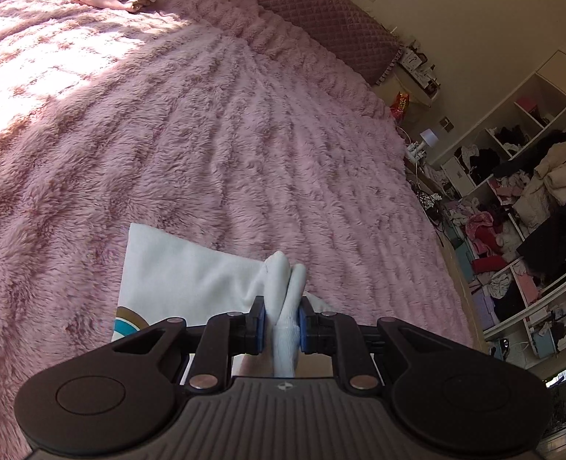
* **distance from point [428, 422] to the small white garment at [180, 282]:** 16.6 centimeters
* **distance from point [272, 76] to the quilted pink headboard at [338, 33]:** 89.3 centimeters
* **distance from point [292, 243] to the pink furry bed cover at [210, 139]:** 21.7 centimeters
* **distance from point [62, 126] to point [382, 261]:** 59.6 centimeters
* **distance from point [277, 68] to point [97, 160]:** 91.8 centimeters
